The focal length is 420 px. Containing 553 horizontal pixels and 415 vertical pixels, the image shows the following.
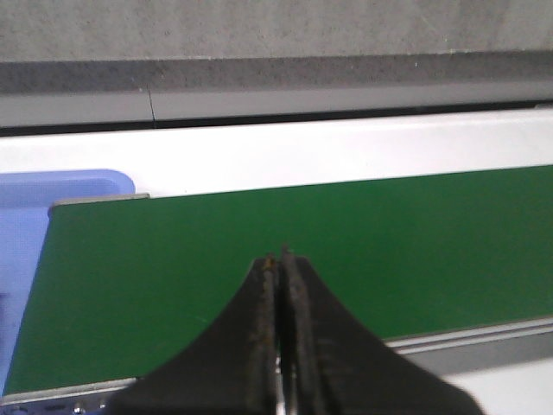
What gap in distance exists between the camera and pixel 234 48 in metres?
0.491

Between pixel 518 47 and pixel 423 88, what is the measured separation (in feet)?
0.406

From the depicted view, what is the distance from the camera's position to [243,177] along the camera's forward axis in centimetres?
47.2

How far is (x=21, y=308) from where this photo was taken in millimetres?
347

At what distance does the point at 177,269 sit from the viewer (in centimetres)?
30.4

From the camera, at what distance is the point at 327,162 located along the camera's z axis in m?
0.500

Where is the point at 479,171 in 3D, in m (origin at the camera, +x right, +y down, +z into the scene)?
(0.188, -0.017, 0.400)

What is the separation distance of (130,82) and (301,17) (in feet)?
0.786

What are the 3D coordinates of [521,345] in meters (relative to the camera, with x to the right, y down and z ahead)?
(0.180, 0.114, 0.317)

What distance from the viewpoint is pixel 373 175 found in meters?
0.488

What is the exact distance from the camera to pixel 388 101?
56.4 cm

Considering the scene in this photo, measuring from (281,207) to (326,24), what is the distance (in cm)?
31.2

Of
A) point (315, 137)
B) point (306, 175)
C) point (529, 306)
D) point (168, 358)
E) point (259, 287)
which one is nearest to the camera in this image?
point (259, 287)

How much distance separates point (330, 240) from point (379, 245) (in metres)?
0.038

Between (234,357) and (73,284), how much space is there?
26.3 centimetres

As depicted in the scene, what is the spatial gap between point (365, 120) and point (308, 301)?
50.6 centimetres

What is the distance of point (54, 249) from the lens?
31.0cm

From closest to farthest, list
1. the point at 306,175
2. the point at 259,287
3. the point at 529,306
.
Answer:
the point at 259,287
the point at 529,306
the point at 306,175

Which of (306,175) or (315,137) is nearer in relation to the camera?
(306,175)

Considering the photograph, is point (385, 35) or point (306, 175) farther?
point (385, 35)

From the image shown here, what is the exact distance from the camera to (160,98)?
1.648 feet

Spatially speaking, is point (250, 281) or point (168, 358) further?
point (168, 358)

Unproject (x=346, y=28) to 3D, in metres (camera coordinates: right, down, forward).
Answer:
(0.088, -0.206, 0.549)
